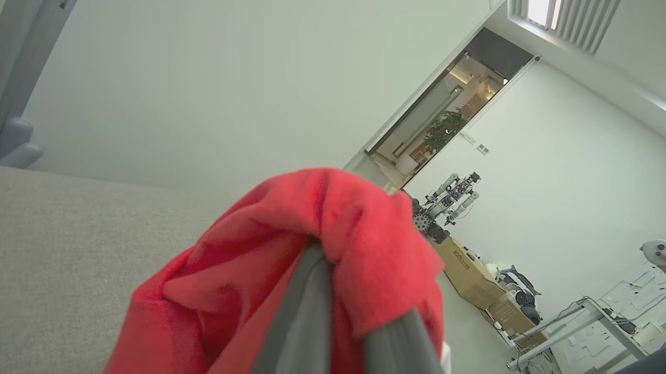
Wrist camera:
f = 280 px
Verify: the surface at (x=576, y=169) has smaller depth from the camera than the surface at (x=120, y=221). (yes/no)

no

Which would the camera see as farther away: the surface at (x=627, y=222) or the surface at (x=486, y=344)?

the surface at (x=627, y=222)

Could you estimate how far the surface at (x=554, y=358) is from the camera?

2.51 metres

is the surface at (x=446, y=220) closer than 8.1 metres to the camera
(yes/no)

yes

